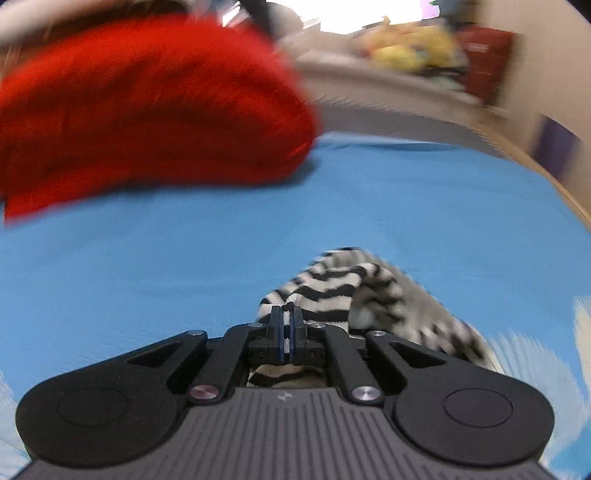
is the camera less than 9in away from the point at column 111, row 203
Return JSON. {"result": false}
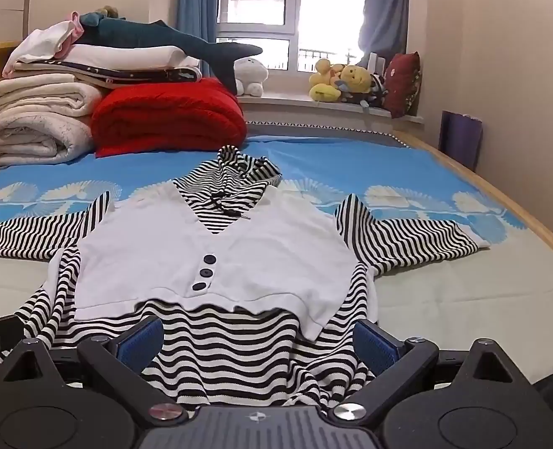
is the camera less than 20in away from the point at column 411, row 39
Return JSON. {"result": false}
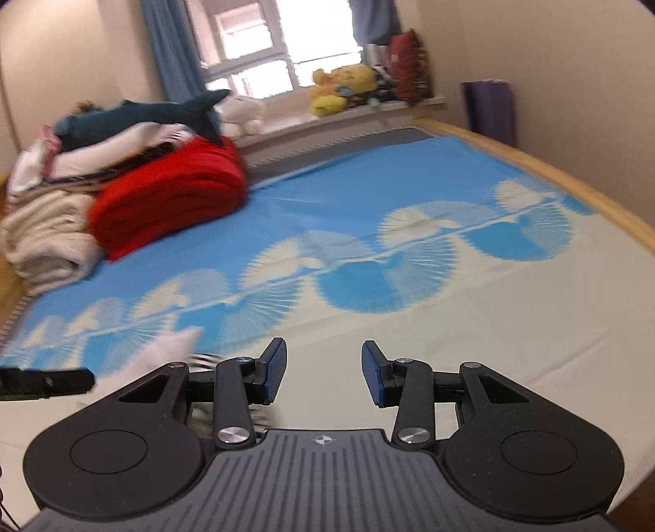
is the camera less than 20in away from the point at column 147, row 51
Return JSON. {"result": false}
